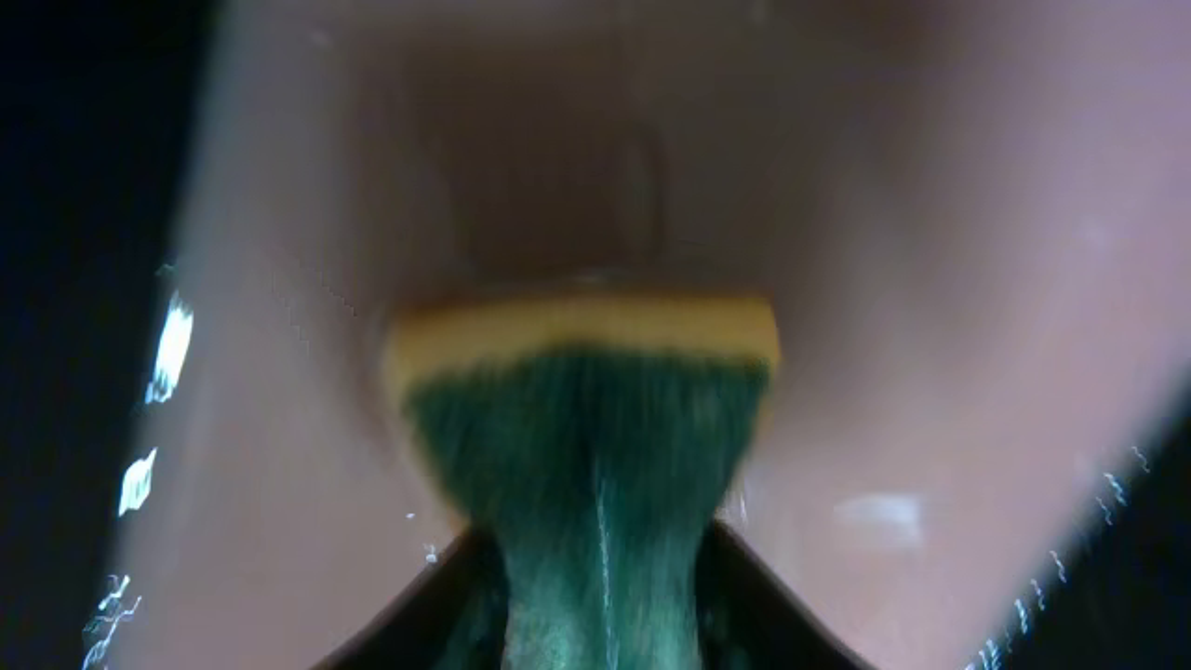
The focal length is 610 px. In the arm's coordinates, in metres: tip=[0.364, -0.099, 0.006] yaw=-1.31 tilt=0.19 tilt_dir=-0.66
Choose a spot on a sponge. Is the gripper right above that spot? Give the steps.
Sponge: at (577, 399)
Spot straight below the gripper: (587, 517)
Error right in the picture ~ -0.003 m
Error up in the picture ~ 0.026 m
Picture right, in the arm's axes = (cos(yaw), sin(yaw)) = (cos(-1.31), sin(-1.31)) = (0.258, -0.966)
Picture up, in the arm's axes = (-sin(yaw), cos(yaw)) = (0.966, 0.258)
Move = error right * picture right + error up * picture up = -0.003 * (0.258, -0.966) + 0.026 * (0.966, 0.258) = (0.024, 0.010) m
Target = tip + move = (0.364, -0.099) + (0.024, 0.010) = (0.388, -0.089) m
Length of the move = sqrt(0.024**2 + 0.010**2) = 0.026 m
Lined up (within 0.02 m)? 0.026 >= 0.02, so no
